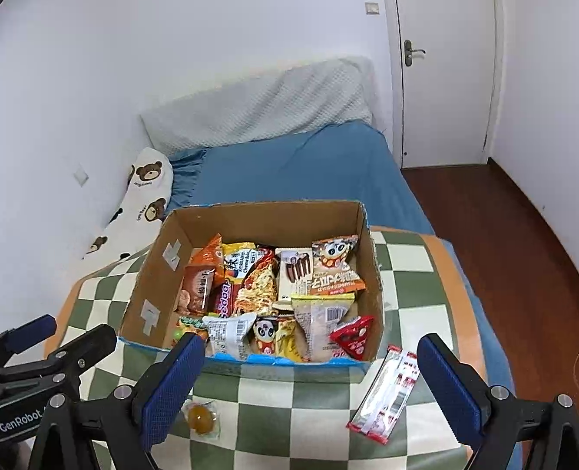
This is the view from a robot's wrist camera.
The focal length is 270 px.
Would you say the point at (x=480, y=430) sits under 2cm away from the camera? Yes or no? No
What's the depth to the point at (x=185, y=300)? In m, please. Roughly 0.389m
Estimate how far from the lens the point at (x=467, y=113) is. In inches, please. Roughly 60.4in
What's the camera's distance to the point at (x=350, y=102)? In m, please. Roughly 1.506m
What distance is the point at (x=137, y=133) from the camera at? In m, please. Roughly 1.547m
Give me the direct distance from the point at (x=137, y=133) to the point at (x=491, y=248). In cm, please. Roughly 237.9cm
